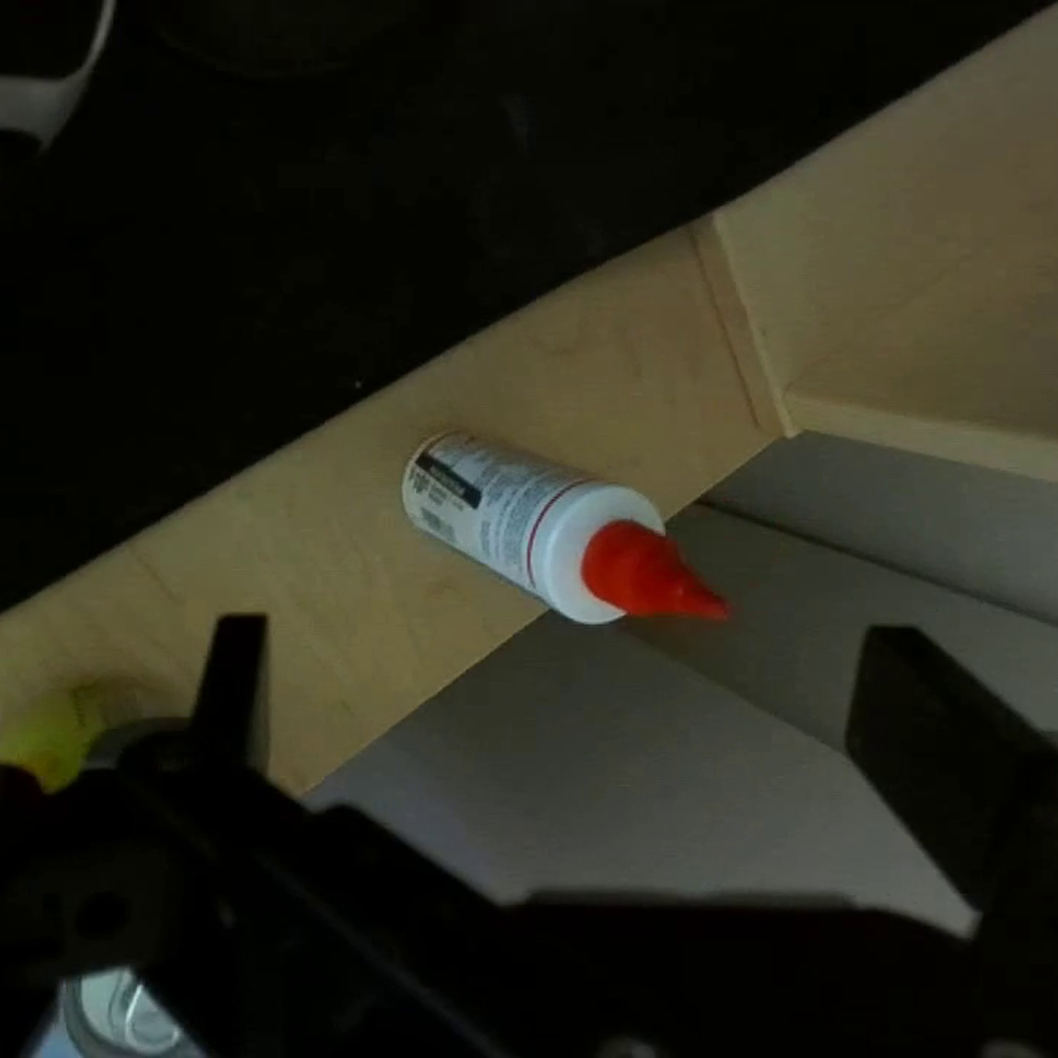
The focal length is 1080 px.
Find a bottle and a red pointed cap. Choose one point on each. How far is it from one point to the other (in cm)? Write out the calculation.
Bottle: at (557, 526), depth ~ 29.5 cm
Red pointed cap: at (637, 575), depth ~ 28.2 cm
Offset across the image ~ 2.2 cm
Depth offset = 29.5 - 28.2 = 1.3 cm
Straight-line distance = sqrt(offset across the image**2 + depth offset**2) = sqrt(2.2**2 + 1.3**2) = 2.6 cm
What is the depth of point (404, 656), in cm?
40.8
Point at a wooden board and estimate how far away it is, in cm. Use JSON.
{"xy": [597, 379], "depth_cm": 40.7}
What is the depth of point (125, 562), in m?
0.356
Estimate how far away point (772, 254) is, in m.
0.408
